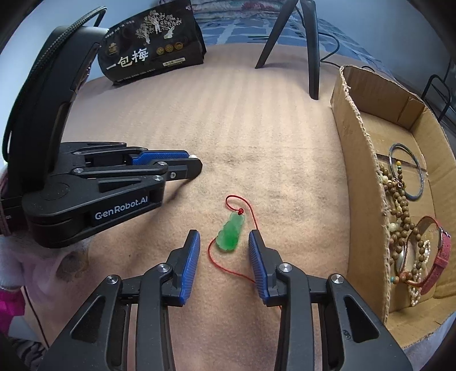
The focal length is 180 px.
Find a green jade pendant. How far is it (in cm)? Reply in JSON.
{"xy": [227, 239], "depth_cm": 13.2}
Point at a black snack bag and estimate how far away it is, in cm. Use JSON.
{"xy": [132, 57], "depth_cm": 25.1}
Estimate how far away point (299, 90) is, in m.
0.207
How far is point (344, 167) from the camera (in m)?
0.144
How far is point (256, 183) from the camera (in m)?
0.152
